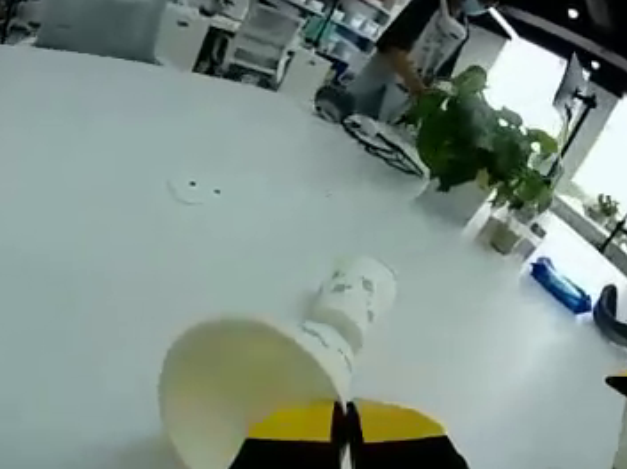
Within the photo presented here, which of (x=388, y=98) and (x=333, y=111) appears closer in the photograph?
(x=333, y=111)

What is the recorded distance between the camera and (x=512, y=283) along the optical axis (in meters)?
0.652

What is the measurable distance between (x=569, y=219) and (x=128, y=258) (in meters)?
3.648

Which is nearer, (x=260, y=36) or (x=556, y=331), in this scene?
(x=556, y=331)

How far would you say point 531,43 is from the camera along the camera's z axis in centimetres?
480.7

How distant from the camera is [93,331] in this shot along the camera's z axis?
24.1 centimetres

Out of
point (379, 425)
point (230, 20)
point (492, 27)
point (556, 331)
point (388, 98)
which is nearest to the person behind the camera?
point (379, 425)

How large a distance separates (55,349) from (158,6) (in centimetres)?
135.8

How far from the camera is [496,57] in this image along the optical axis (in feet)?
17.000

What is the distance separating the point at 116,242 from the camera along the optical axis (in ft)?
1.067

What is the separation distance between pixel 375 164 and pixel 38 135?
725 millimetres

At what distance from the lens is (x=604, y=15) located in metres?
2.810

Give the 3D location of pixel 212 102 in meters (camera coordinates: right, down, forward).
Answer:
(-0.228, -0.290, 0.776)

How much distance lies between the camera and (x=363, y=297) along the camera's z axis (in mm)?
322

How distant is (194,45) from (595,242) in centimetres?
372.0

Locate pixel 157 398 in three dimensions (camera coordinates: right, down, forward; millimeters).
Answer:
(-109, 113, 225)

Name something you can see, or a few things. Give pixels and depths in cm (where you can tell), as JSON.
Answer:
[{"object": "paper cup", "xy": [249, 389], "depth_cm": 12.0}, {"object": "potted plant", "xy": [485, 144], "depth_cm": 65.9}, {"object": "white table", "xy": [15, 260]}]

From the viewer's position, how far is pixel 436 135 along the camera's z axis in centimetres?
76.4
